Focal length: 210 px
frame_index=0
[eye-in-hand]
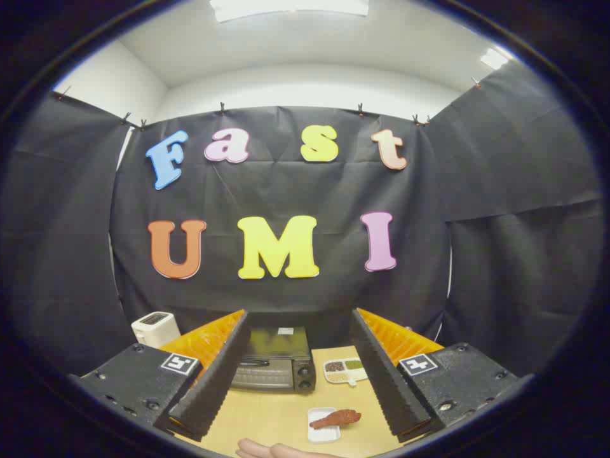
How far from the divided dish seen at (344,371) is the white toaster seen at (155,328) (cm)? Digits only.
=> 71.9
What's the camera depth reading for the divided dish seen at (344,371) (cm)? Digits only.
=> 53.4
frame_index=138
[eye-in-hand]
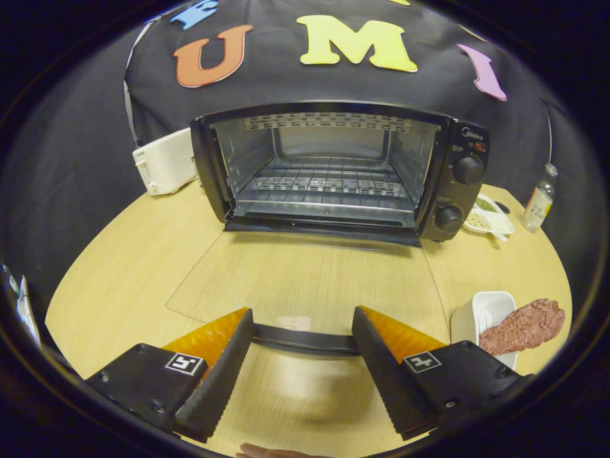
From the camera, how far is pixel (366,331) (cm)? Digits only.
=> 11.3
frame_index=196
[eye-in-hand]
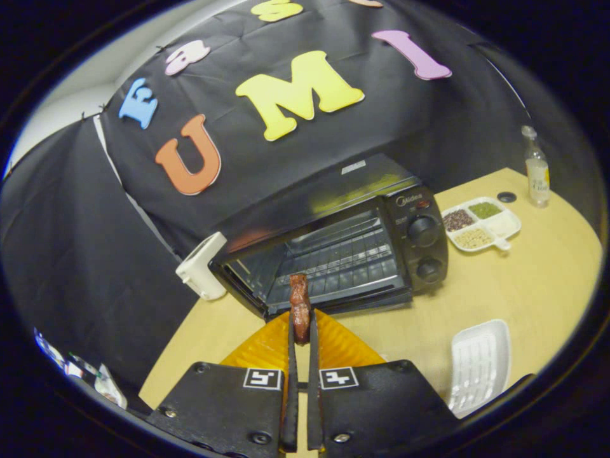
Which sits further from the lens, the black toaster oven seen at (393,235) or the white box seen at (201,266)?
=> white box
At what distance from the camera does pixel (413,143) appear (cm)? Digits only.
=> 51.9
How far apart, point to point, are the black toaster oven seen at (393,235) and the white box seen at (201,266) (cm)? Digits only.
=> 53.3
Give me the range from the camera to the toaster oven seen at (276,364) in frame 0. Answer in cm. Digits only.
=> 39.4
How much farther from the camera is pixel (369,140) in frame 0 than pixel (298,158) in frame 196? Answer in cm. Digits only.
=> 38.8
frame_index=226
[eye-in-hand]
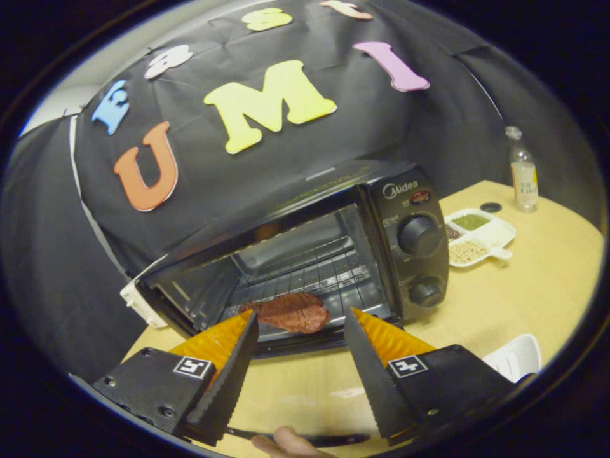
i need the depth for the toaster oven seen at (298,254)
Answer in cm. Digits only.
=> 40.3
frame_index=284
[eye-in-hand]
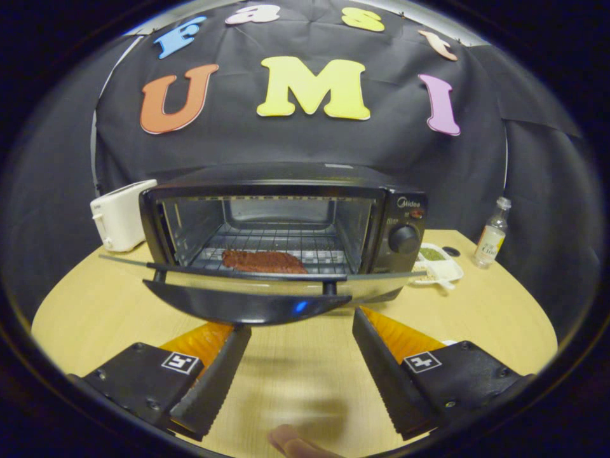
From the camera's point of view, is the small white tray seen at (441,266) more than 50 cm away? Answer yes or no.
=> no
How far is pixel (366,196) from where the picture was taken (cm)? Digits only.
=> 19.9
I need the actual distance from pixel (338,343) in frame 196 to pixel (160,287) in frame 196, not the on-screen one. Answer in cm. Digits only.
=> 88.0
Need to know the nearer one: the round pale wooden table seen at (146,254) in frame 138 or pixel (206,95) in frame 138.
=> round pale wooden table seen at (146,254) in frame 138
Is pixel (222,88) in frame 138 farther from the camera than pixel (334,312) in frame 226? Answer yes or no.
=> yes
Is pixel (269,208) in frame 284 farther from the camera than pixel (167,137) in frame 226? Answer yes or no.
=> no
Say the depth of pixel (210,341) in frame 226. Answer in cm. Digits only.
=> 9.2
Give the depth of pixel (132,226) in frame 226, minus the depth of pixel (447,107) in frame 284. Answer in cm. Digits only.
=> 11.4
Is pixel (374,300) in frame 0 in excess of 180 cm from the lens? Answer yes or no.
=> no
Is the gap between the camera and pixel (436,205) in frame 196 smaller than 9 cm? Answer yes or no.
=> no
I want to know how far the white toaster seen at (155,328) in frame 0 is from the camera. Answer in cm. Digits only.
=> 52.3
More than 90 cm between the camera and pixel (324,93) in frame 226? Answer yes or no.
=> no
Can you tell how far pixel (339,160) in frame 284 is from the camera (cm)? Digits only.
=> 59.3
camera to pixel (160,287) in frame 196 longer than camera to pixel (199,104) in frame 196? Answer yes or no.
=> yes
